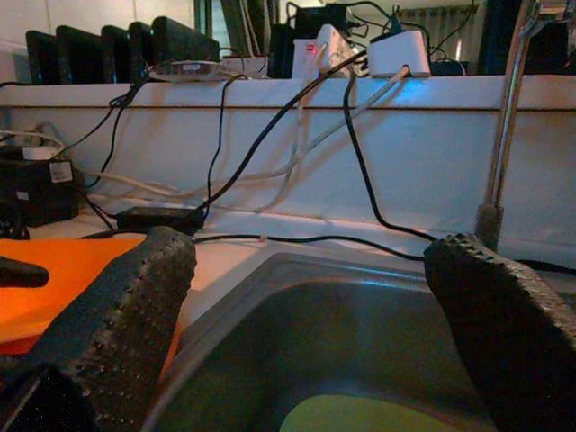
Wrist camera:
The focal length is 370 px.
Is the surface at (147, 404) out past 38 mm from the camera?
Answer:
yes
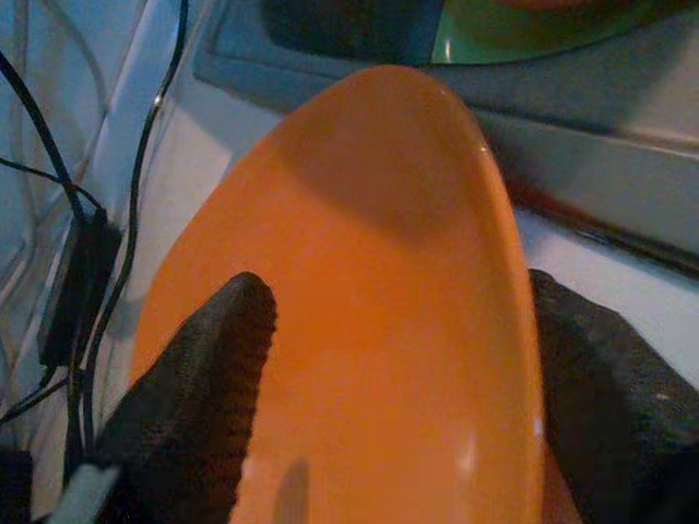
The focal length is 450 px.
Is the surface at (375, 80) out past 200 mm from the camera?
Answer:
no
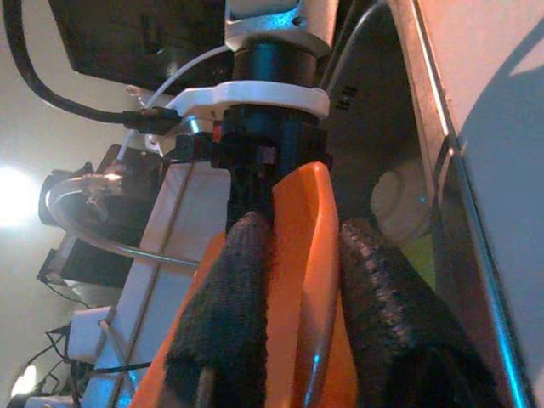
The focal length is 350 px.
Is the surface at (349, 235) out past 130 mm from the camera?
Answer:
no
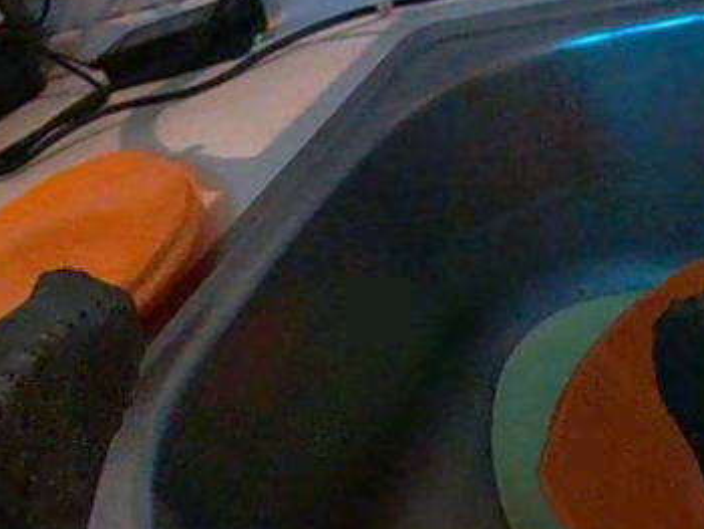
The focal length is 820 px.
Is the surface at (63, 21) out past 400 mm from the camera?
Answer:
yes
